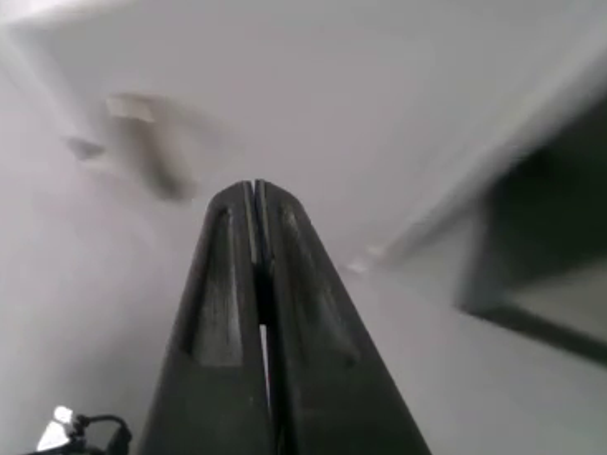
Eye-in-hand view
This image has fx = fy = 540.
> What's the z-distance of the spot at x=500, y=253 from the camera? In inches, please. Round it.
The camera is 36 inches from the spot at x=500, y=253.
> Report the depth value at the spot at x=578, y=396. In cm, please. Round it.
About 104 centimetres from the camera.
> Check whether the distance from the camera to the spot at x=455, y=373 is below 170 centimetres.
yes
